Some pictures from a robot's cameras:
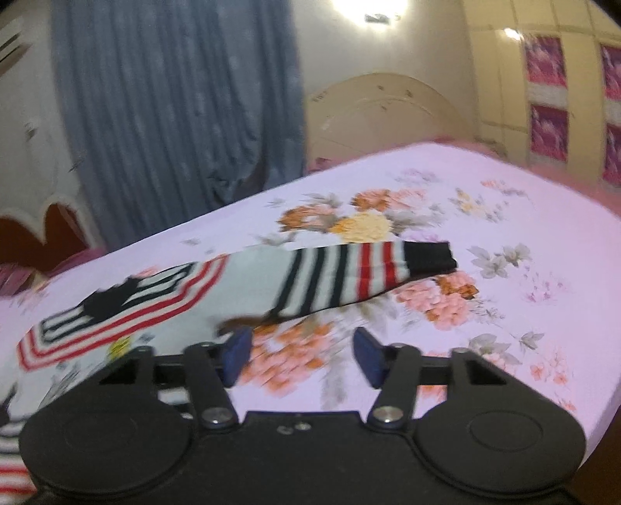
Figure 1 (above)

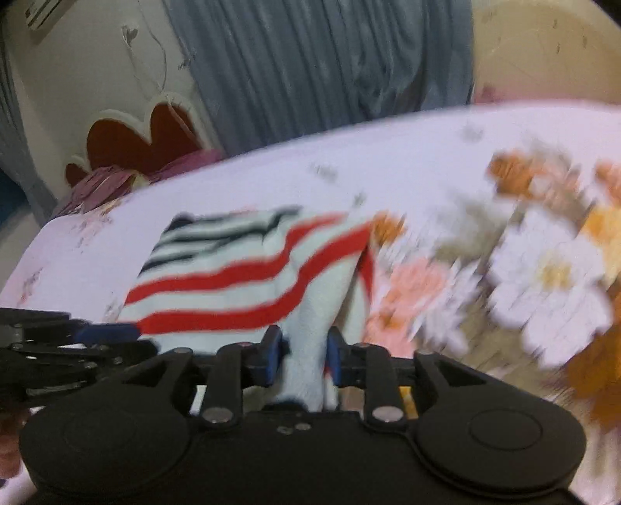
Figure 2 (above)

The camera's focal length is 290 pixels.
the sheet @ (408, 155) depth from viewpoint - 34.6 cm
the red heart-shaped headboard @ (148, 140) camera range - 145.3 cm
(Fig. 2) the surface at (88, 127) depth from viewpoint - 137.7 cm
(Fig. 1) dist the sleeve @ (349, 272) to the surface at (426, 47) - 234.7 cm
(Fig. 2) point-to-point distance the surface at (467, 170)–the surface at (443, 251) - 14.0 cm
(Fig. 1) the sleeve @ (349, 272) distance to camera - 41.1 cm
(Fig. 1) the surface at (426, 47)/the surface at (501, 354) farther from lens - The surface at (426, 47)
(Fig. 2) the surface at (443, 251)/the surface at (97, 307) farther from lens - The surface at (97, 307)
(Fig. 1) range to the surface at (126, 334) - 37.0 cm
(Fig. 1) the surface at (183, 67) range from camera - 121.0 cm
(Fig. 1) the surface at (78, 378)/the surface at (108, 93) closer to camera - The surface at (78, 378)
